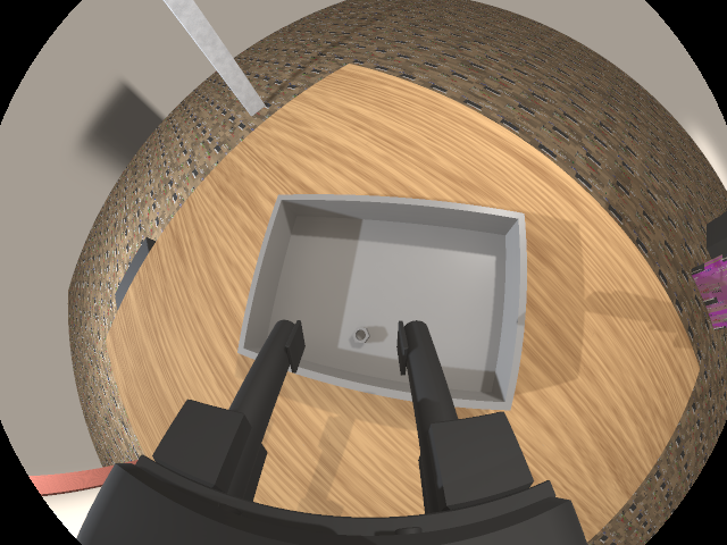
distance from the tray at x=392, y=281 to the nut at x=356, y=337 is roughly 58 millimetres
The surface at x=270, y=261 and the surface at x=578, y=270 are 305 millimetres apart.
The segment joining the surface at x=197, y=323 and the surface at x=453, y=214 has a length of 311 millimetres.
